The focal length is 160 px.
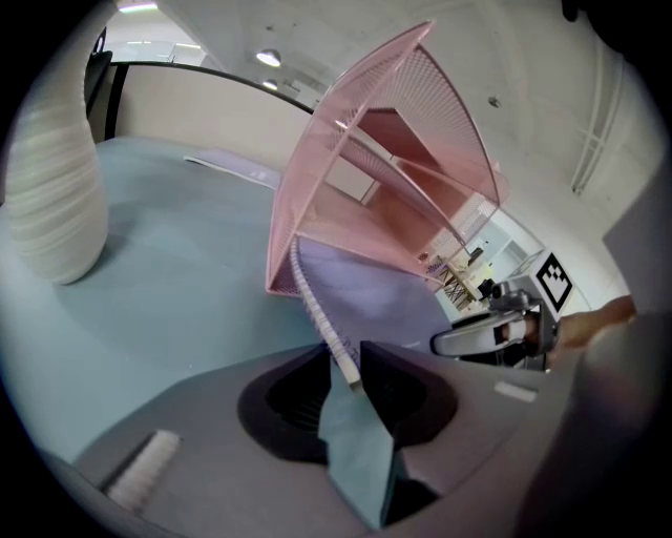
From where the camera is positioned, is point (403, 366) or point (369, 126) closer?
point (403, 366)

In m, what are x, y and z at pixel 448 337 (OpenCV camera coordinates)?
(0.116, 0.075, 0.137)

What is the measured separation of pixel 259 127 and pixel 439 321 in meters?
0.671

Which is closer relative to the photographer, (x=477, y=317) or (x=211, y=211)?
(x=477, y=317)

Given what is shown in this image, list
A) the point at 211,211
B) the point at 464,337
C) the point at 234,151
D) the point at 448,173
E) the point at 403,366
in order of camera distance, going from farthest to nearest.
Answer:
the point at 234,151, the point at 448,173, the point at 211,211, the point at 464,337, the point at 403,366

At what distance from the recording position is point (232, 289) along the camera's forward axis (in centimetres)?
14.0

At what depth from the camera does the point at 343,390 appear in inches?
4.99

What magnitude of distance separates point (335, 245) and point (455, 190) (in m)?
0.274

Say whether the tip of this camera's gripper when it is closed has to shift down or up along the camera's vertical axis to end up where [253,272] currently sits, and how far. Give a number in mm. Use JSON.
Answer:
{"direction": "up", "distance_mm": 46}

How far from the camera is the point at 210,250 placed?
15.2cm

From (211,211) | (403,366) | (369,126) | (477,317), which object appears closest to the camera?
(403,366)

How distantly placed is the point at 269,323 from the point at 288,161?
0.567 meters

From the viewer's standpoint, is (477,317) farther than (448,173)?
No

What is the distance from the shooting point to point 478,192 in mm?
211

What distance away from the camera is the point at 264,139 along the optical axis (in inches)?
16.24

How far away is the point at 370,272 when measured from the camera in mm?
168

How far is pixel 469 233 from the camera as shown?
197mm

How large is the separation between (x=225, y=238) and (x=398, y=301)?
223mm

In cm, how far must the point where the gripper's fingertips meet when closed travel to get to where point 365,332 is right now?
3.4

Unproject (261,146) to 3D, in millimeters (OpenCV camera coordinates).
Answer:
(-254, -403, 427)

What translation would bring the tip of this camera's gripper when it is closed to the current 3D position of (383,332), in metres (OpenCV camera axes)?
(0.037, 0.011, 0.033)

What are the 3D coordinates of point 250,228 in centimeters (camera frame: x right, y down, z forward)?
(-13.1, -5.7, 21.6)

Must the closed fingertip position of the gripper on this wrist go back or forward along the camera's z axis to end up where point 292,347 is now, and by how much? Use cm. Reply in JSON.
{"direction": "forward", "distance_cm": 2.4}

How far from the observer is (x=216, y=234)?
0.562ft

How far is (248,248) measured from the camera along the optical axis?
0.187m

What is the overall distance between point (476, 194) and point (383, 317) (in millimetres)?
281

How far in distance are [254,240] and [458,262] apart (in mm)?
2391
